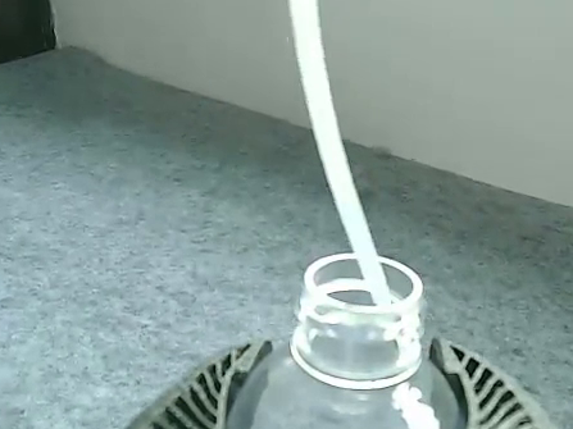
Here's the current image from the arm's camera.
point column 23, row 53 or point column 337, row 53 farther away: point column 23, row 53
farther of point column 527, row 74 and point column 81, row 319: point column 527, row 74
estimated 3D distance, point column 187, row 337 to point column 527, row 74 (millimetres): 311
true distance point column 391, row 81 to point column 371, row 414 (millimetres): 435
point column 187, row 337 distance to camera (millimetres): 313
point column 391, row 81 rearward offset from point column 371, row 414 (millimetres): 402
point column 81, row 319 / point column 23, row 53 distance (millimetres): 526
